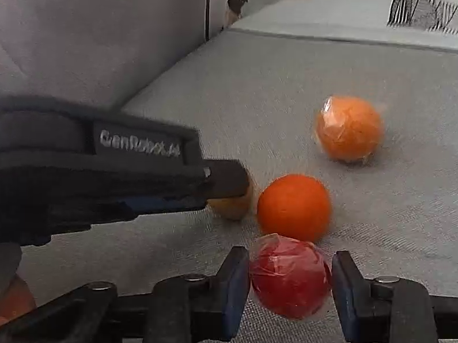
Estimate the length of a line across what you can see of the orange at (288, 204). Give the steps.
Actual size: about 3.7 cm
Endpoints: (258, 199), (330, 213)
Size in pixels = sqrt((330 - 258)^2 + (213 - 199)^2) = 73 px
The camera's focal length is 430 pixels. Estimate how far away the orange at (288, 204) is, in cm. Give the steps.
Distance = focal length * actual size / size in pixels = 430 * 3.7 / 73 = 21.8 cm
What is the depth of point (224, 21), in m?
0.43
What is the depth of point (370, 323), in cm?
9.5
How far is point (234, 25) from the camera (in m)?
0.44
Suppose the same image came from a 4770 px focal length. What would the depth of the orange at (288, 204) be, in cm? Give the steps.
Distance = focal length * actual size / size in pixels = 4770 * 3.7 / 73 = 241.8 cm
